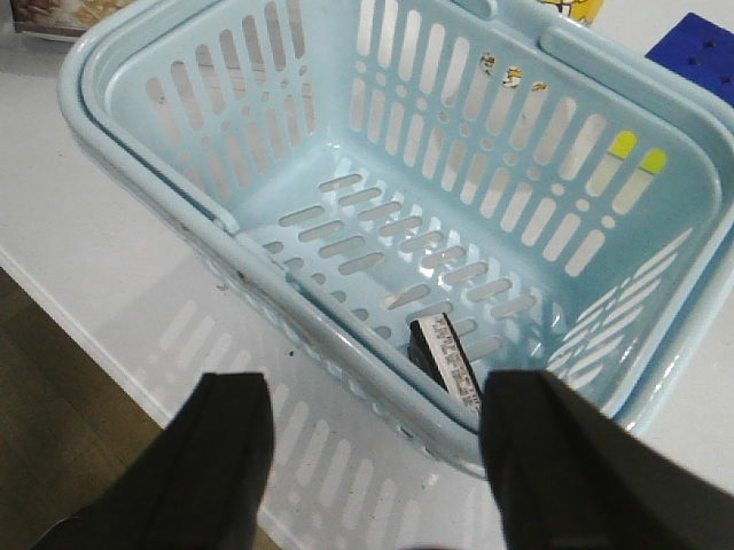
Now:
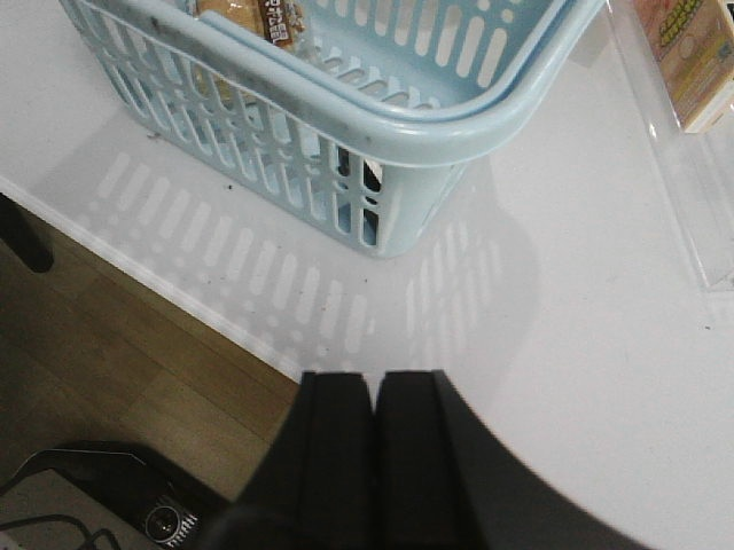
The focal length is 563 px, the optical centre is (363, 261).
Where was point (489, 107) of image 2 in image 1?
hidden
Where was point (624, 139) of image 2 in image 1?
[723, 346]
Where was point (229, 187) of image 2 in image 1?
[291, 353]
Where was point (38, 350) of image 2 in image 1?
[81, 402]
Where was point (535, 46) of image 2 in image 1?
[654, 351]
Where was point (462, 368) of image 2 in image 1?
out of view
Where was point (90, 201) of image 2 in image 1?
[150, 352]
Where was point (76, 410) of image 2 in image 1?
[107, 472]
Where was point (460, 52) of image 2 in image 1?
[550, 241]
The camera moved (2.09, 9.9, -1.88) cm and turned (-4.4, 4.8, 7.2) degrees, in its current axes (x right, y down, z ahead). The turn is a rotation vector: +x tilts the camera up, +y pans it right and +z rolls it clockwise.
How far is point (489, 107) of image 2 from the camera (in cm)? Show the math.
Match in image 1: hidden, so can't triangulate
Estimated depth: about 23.4 cm
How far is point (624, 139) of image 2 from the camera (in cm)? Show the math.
Match in image 1: (723, 346)
Lens distortion: small
With the camera's turn undone = (723, 346) rotated by (4.4, -4.8, -7.2) degrees = (663, 259)
Disparity in y = 259 - 139 = 120 px
Pixels from centre = 259 - 261 = -2 px
Depth = (focal length * move down - pixels from centre * move ahead) / disparity = (563 * 9.9 - (-2) * (-1.88)) / 120 = (5573.7 - 3.76) / 120 = 5569.94 / 120 = 46.4 cm
